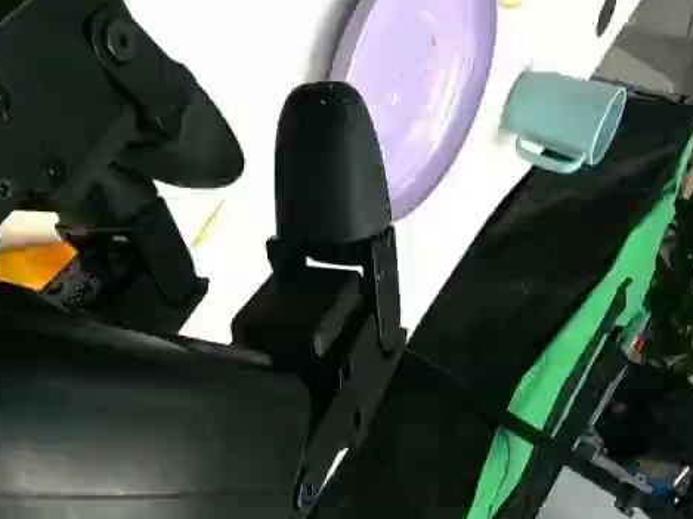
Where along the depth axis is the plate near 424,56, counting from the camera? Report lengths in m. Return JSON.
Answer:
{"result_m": 0.411}
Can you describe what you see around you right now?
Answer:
My black gripper is over a white surface that has a light purple plate and a pale teal mug on it. Beyond the edge of the surface there is dark material and a strip of bright green.
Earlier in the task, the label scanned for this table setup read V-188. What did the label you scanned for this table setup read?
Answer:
It read V-188.
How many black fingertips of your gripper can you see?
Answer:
I can see two black fingertips.
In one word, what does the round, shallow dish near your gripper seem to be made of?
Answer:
Plastic
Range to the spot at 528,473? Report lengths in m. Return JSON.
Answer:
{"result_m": 1.069}
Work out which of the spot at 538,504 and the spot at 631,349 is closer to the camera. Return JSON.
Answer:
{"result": "spot at 538,504"}
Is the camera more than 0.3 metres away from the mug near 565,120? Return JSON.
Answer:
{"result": true}
